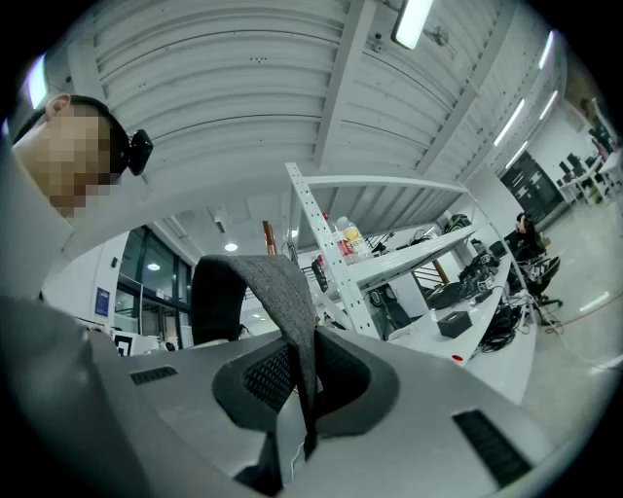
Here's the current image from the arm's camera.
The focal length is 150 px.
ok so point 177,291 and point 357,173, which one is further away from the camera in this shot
Point 177,291 is the more distant one.
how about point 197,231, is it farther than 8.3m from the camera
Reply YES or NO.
NO
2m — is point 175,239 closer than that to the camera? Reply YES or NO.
NO
